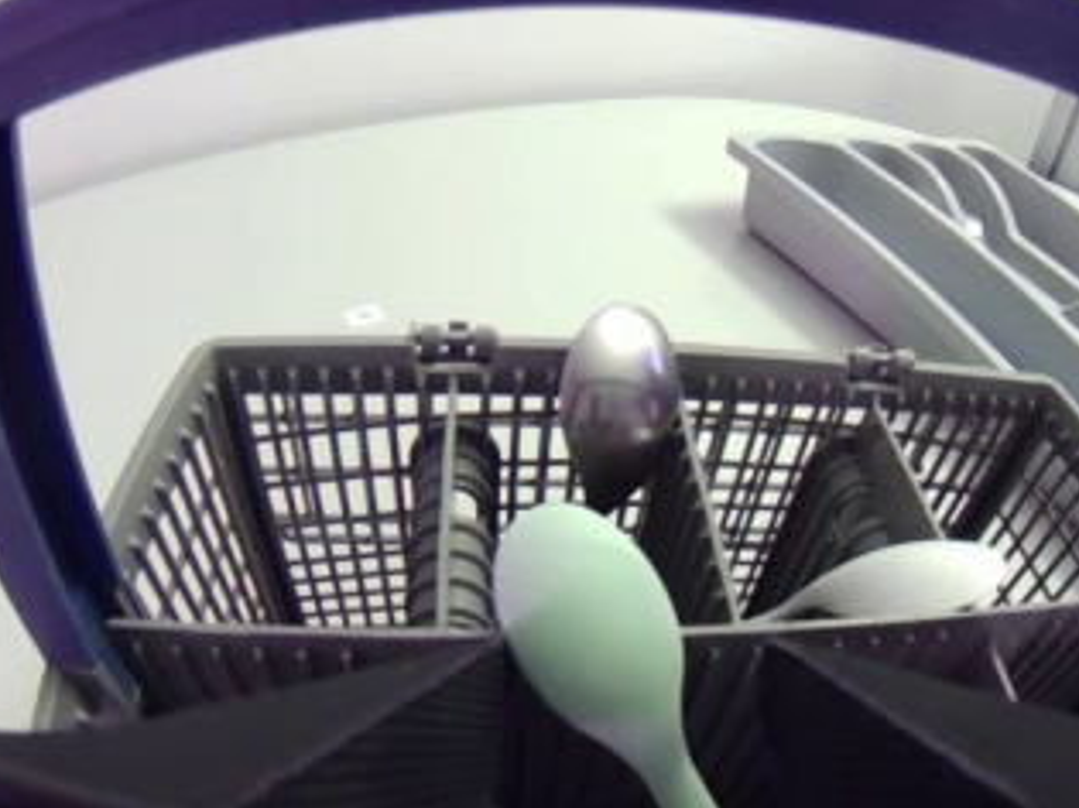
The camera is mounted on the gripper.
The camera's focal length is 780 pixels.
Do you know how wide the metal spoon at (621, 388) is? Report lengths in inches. 1.0
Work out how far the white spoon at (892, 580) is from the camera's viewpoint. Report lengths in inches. 5.9
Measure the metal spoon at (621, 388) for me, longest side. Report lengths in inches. 1.8
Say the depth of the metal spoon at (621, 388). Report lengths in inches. 6.4
